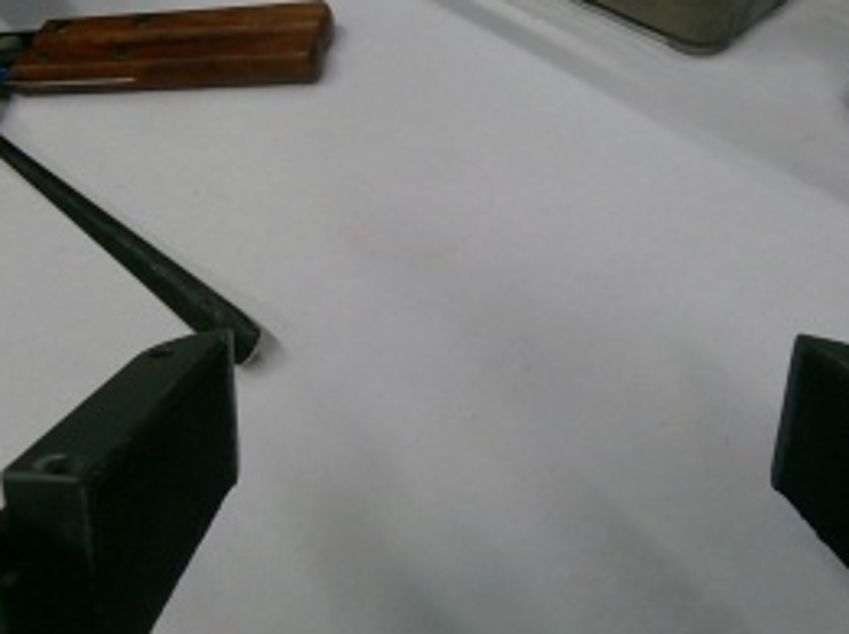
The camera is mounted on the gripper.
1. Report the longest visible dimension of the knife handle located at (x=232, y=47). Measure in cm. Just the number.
9.9
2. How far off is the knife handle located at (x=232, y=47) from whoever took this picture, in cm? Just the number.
21.3
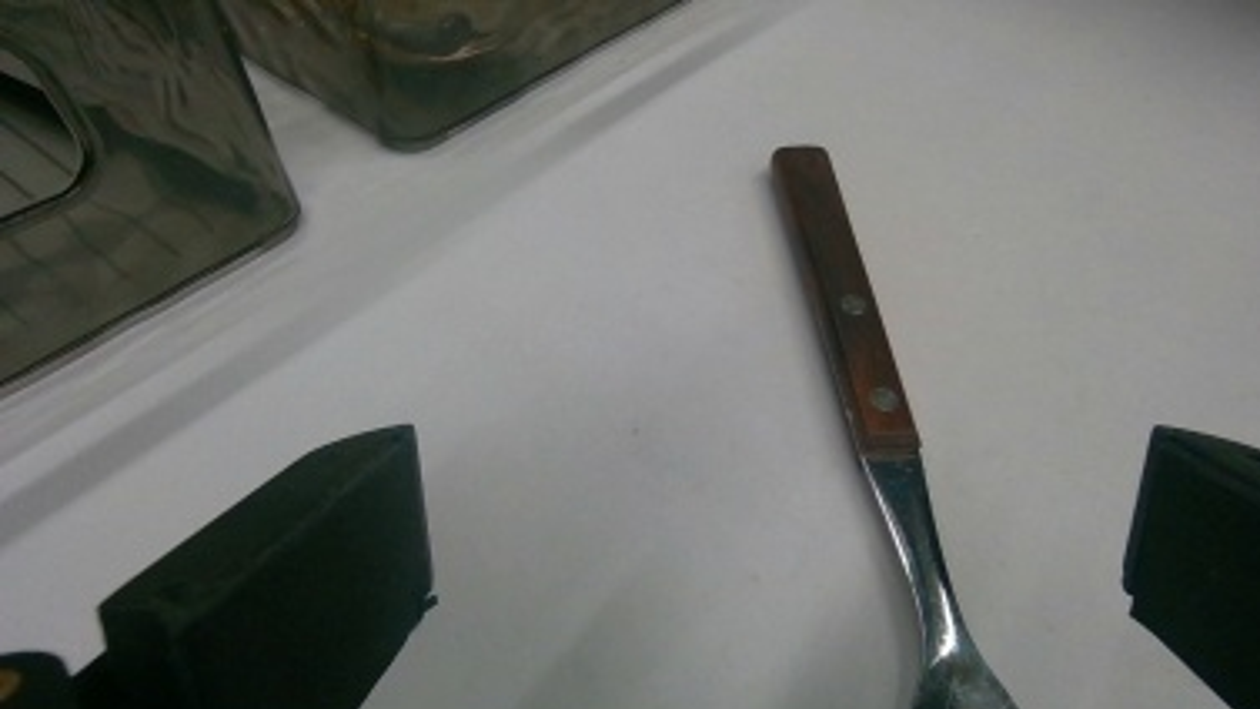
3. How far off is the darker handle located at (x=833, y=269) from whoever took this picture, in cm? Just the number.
17.2
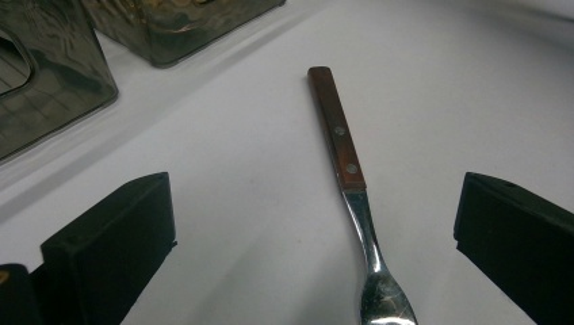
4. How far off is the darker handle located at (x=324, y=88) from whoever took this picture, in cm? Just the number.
18.8
